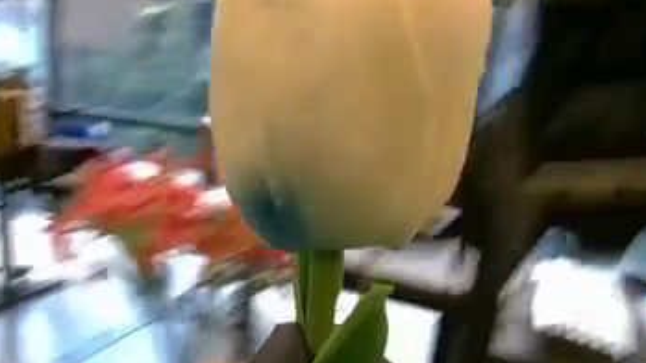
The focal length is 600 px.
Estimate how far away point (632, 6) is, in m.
0.229
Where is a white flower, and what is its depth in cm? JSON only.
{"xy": [352, 12], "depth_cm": 7.4}
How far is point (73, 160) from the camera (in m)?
2.610
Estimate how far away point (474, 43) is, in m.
0.080
